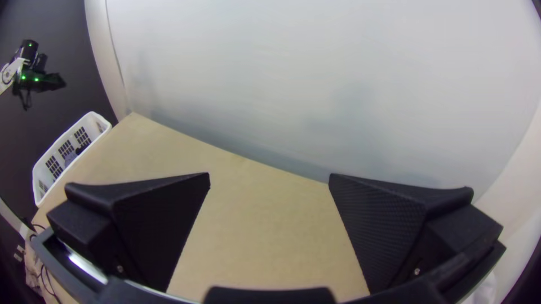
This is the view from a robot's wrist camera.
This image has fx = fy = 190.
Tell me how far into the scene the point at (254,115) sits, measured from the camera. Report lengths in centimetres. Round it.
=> From the lens, the point at (254,115) is about 60 centimetres away.
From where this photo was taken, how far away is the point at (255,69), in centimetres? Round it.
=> Looking through the camera, the point at (255,69) is about 50 centimetres away.
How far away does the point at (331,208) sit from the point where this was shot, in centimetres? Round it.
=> The depth of the point at (331,208) is 41 centimetres.
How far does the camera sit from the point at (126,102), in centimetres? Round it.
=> The point at (126,102) has a depth from the camera of 102 centimetres.
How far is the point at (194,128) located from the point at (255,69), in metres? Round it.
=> The distance separating the point at (194,128) and the point at (255,69) is roughly 0.43 metres.
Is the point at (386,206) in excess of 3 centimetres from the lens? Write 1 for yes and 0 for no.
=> 1
